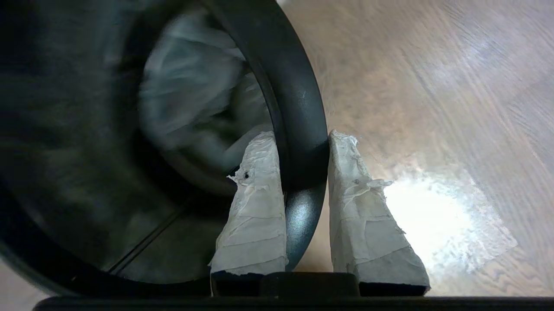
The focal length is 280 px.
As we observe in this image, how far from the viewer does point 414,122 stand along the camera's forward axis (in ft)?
1.889

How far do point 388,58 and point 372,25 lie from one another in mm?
73

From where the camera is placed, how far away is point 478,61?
543 mm

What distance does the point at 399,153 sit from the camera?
591 mm

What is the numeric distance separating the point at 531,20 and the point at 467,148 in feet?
0.850

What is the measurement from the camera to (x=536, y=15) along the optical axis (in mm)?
521

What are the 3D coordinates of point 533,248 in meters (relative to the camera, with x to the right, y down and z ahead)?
(0.551, 0.204, 0.595)

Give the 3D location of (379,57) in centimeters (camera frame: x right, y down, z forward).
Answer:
(20.4, -19.5, 55.7)

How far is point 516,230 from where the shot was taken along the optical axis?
0.597 meters

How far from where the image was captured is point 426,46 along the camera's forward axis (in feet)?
1.791

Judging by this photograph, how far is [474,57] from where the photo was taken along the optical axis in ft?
1.780

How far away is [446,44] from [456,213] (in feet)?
1.168

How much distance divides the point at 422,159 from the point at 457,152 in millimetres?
70

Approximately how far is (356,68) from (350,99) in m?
0.062

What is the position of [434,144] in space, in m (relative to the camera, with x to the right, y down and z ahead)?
(0.328, -0.022, 0.580)

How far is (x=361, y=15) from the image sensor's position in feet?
1.789

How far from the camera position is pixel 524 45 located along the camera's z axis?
53.2cm

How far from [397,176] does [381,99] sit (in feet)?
0.552
